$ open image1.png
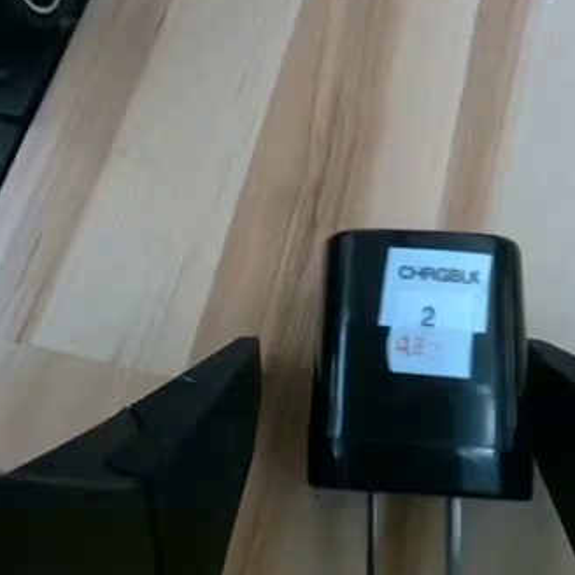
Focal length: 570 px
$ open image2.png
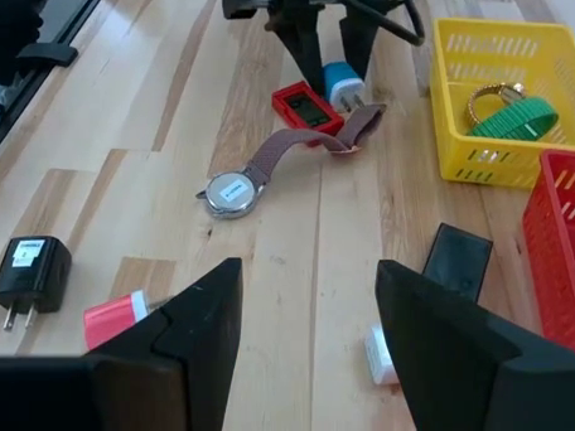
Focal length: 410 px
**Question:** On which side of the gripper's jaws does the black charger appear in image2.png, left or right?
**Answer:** left

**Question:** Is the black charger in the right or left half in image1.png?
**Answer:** right

